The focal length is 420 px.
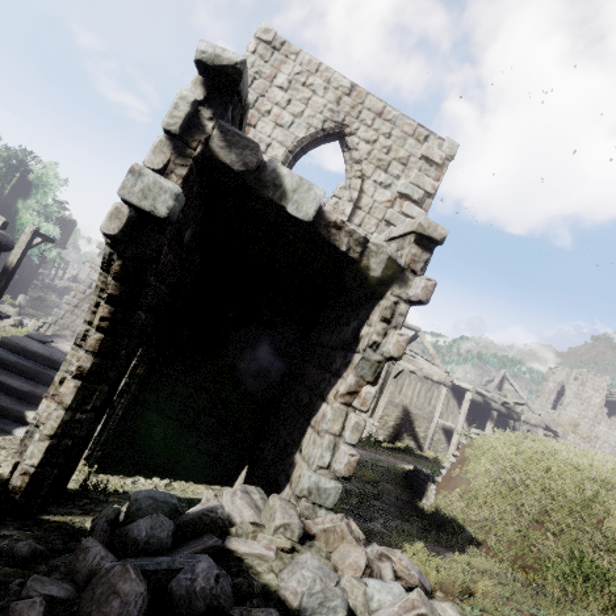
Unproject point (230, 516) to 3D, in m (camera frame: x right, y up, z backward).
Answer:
(-0.80, -2.21, -4.48)

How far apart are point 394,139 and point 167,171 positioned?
832 centimetres

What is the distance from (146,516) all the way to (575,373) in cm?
4245

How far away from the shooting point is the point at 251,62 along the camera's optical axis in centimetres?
1047

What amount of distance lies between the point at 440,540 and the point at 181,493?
19.6ft

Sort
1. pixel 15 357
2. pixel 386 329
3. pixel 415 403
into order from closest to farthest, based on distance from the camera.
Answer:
1. pixel 386 329
2. pixel 15 357
3. pixel 415 403

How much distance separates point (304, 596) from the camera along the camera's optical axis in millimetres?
3190

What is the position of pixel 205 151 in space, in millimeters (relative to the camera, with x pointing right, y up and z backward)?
(-1067, 1655, -4504)

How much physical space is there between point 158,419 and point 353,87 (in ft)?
31.4

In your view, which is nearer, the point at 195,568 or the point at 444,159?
the point at 195,568

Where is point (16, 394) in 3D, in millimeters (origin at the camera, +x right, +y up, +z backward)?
(-6767, -2020, -10151)

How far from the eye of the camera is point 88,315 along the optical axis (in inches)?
194

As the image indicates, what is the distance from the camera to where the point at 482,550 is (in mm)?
9380

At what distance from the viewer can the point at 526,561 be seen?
8608 millimetres

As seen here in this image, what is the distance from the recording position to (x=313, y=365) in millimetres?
7951

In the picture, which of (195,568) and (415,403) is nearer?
(195,568)

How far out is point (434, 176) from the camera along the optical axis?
11.3m

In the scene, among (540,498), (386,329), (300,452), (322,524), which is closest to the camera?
(322,524)

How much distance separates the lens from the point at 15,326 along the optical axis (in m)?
22.7

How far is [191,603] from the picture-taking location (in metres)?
3.01

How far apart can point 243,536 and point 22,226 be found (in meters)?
31.3

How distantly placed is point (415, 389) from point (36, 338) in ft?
68.6

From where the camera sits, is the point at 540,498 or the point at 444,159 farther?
the point at 444,159
